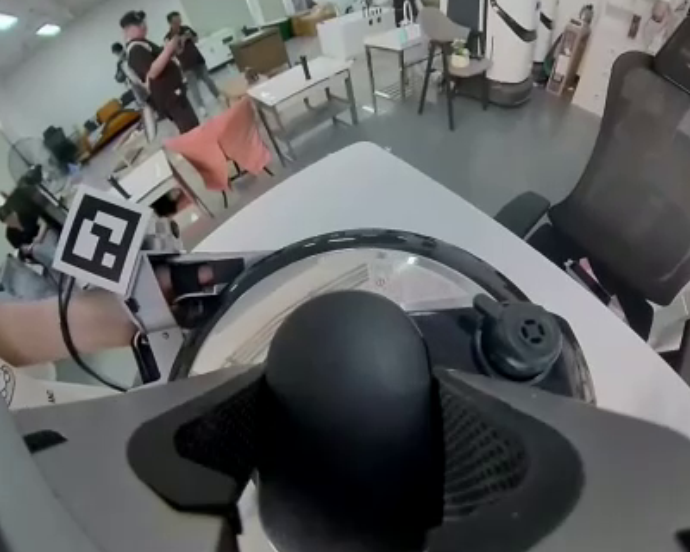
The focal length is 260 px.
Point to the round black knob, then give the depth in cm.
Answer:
(351,382), 8.5 cm

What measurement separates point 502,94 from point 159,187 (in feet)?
8.497

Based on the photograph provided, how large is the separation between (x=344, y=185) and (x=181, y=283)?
43.6 centimetres

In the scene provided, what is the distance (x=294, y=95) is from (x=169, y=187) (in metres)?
0.992

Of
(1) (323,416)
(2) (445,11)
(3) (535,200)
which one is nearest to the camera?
(1) (323,416)

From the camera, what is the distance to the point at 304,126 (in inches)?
72.27

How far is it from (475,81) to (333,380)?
8.271 feet

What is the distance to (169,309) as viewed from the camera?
0.588 feet

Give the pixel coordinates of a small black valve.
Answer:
[521,337]

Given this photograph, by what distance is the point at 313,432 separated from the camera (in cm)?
8.8

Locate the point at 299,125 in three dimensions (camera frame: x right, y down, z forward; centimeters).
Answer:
(-37.6, -119.7, 185.6)

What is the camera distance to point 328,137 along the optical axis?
1995 millimetres

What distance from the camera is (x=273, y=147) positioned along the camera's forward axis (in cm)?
211.8

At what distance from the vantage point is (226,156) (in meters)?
1.704

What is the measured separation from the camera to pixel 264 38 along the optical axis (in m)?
3.100

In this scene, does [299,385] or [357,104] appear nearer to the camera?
[299,385]

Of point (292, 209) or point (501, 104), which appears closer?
point (292, 209)

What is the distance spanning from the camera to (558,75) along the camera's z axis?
156.5 centimetres

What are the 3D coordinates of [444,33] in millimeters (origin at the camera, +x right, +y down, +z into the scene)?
(681, -1640, 1262)
